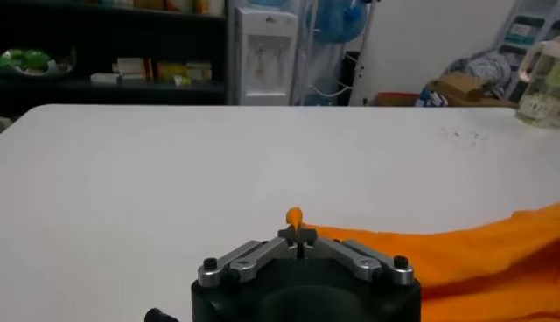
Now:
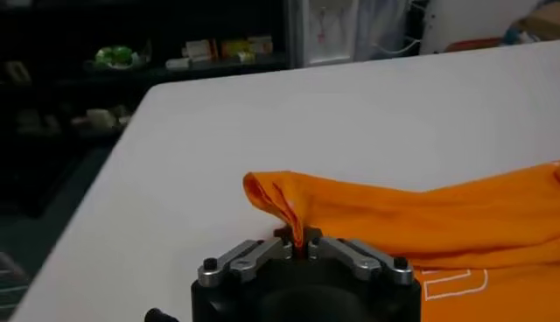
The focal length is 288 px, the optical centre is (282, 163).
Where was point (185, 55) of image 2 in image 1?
[115, 71]
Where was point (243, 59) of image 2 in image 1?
[179, 83]
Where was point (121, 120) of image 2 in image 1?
hidden
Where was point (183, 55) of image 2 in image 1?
[113, 70]
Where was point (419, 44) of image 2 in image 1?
[350, 90]
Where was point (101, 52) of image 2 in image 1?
[7, 53]
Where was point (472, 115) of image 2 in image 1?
[361, 171]
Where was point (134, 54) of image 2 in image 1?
[51, 62]
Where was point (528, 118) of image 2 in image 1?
[407, 179]
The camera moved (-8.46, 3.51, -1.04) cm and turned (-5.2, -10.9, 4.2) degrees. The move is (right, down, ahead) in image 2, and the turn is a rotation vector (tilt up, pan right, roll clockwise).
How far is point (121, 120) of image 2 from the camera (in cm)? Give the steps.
Match in image 1: hidden, so can't triangulate
Depth by eye ≈ 185.0 cm
